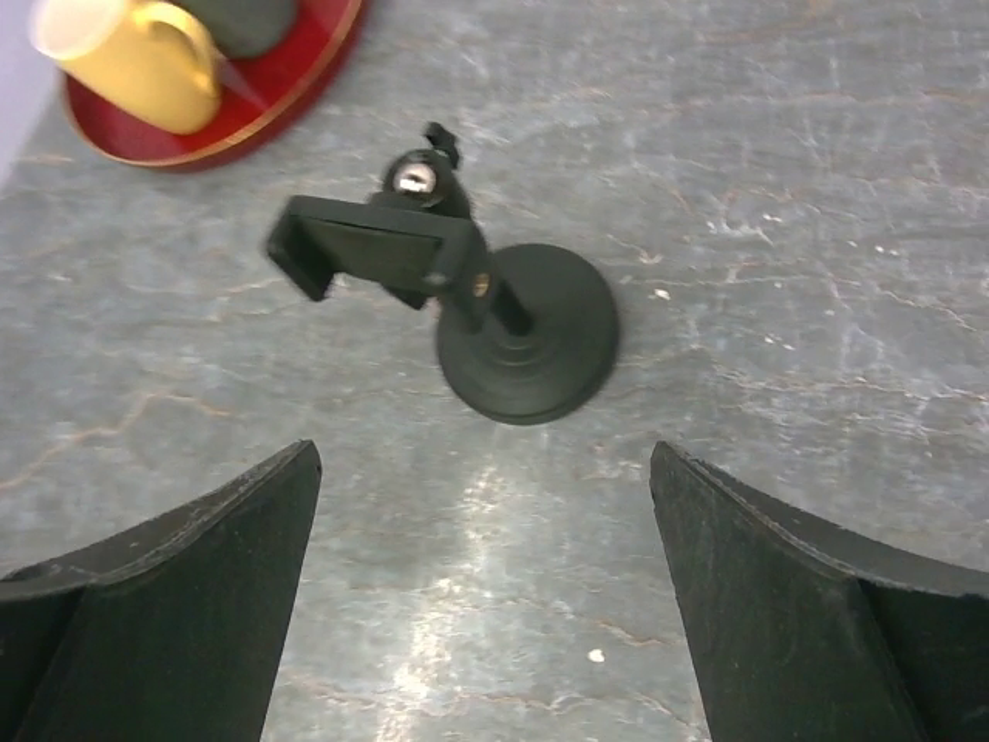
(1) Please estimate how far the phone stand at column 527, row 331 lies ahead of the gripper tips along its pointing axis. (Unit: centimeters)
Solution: The phone stand at column 527, row 331 is 16.2 centimeters ahead.
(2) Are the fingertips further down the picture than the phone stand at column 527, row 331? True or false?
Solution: True.
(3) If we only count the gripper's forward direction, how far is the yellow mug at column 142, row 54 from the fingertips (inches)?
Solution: 14.2 inches more.
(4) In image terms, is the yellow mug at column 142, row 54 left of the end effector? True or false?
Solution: True.
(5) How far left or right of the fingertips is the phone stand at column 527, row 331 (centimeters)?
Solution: It comes to 2.4 centimeters to the right.
